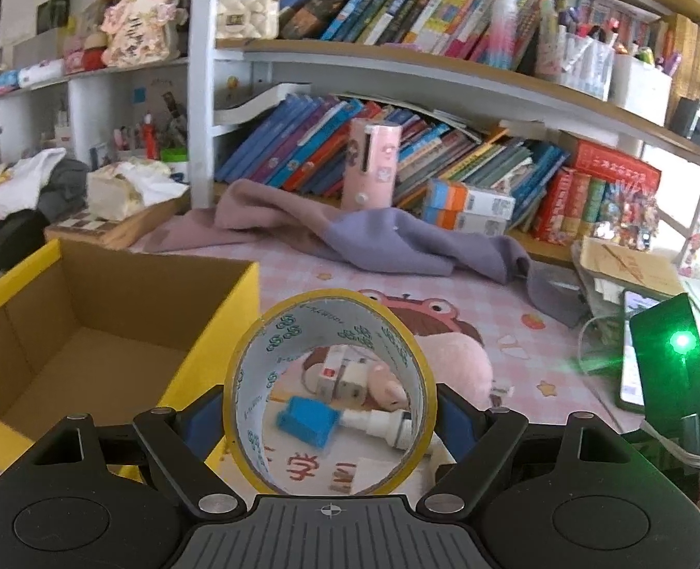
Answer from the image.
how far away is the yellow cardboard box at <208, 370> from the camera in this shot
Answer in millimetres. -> 229 mm or so.
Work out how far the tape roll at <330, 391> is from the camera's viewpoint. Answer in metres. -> 0.335 m from the camera.
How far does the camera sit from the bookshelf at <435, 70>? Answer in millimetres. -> About 575 mm from the camera.
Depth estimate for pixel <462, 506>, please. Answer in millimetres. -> Pixel <462, 506> sits about 57 mm away.
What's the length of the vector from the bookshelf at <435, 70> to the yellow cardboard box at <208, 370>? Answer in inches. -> About 23.3 in apart.
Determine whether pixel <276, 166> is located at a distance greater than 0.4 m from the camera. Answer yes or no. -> yes
